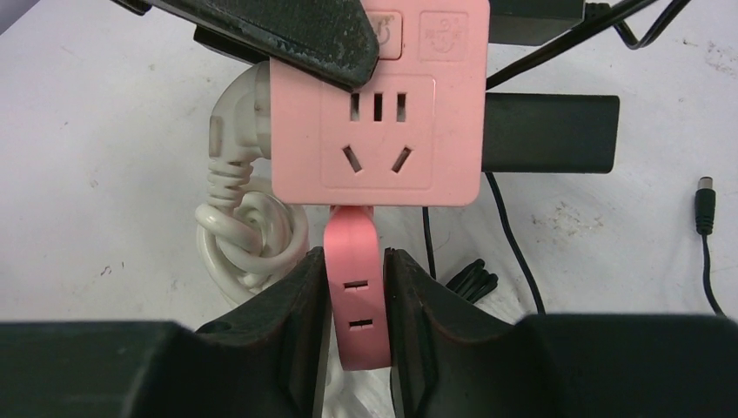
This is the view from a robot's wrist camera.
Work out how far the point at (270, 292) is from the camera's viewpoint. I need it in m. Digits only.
0.096
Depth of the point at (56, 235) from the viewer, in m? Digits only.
0.311
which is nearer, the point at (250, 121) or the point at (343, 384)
point at (250, 121)
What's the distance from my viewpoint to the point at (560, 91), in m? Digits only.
0.248
